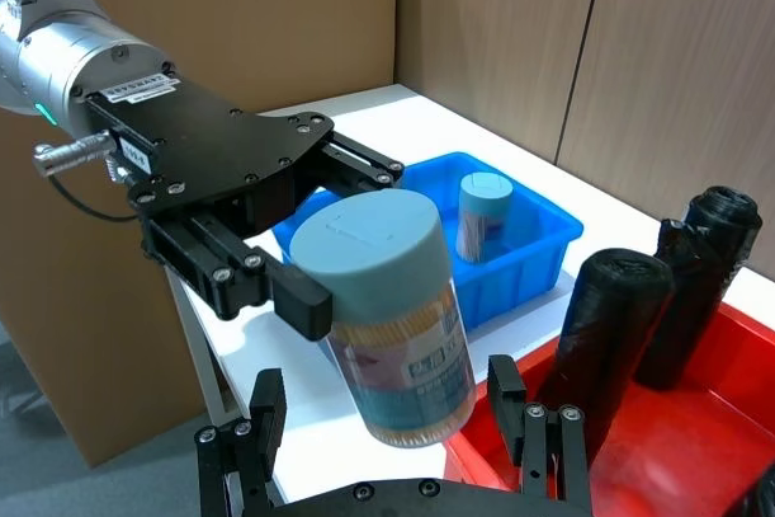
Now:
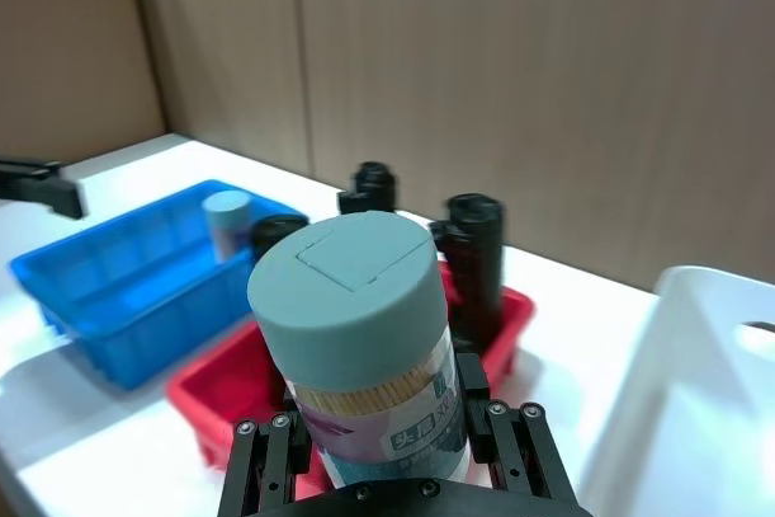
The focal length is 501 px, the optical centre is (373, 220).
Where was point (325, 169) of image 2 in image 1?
[576, 160]
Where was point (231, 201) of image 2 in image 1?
[493, 187]
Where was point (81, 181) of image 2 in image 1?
hidden
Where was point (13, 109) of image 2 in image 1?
[267, 43]
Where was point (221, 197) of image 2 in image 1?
[480, 180]
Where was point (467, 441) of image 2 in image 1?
on the gripper
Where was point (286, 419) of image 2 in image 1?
on the gripper
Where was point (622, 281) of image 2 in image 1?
out of view
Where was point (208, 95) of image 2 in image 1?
[452, 52]
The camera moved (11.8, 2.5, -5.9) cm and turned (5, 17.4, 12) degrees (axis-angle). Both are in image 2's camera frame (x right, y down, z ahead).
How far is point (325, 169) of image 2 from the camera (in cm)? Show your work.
Match in image 1: (576, 160)
Lens distortion: small
Without the rotation = (576, 160) rotated by (-5, -17.4, -12) degrees = (403, 184)
Disparity in x = 403 - 325 = 78 px
Pixels from centre = 403 - 373 = 30 px
Depth = (focal length * move right - pixels from centre * move ahead) / disparity = (501 * 11.8 - 30 * (-5.9)) / 78 = (5911.8 - (-177)) / 78 = 6088.8 / 78 = 78.1 cm
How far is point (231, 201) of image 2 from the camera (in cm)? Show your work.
Match in image 1: (493, 187)
Lens distortion: small
Without the rotation = (493, 187) rotated by (-5, -17.4, -12) degrees = (335, 223)
Disparity in x = 335 - 231 = 104 px
Pixels from centre = 335 - 373 = -38 px
Depth = (focal length * move right - pixels from centre * move ahead) / disparity = (501 * 11.8 - (-38) * (-5.9)) / 104 = (5911.8 - 224.2) / 104 = 5687.6 / 104 = 54.7 cm
